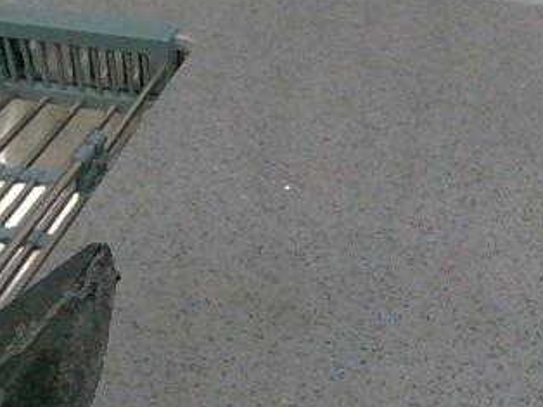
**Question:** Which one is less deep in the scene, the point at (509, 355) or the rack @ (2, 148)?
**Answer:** the point at (509, 355)

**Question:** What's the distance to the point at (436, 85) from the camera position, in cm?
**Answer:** 57.1 cm

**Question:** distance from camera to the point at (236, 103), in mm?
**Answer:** 547 mm

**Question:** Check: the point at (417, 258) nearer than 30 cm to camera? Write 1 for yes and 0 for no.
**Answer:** 0

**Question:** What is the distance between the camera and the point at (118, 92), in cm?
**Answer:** 66.5 cm

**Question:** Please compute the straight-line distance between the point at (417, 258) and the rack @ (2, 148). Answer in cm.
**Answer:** 38.2 cm

